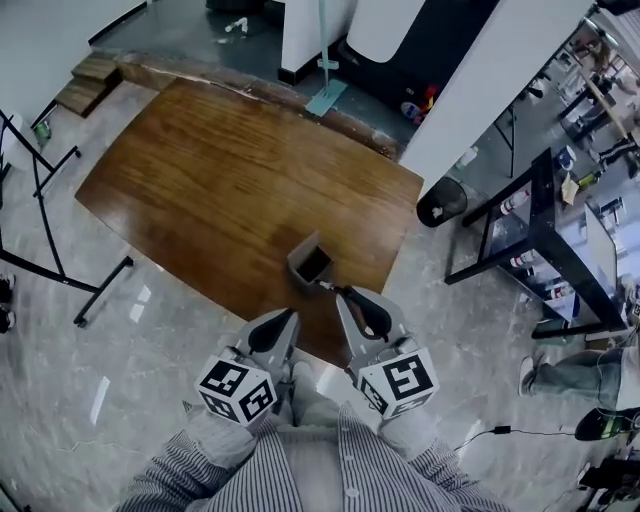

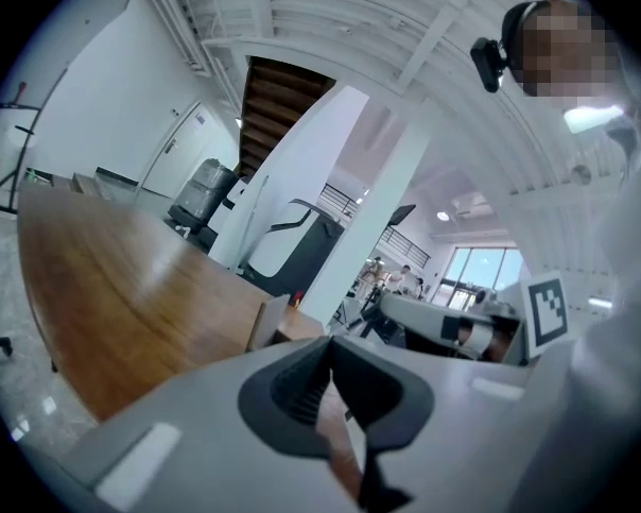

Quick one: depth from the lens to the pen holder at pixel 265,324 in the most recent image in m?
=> 0.20
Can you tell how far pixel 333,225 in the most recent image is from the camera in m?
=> 1.44
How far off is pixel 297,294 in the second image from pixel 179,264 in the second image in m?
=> 1.04
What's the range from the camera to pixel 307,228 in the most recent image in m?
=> 1.43
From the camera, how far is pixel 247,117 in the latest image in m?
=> 1.94
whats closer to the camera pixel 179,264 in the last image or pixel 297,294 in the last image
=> pixel 179,264 in the last image
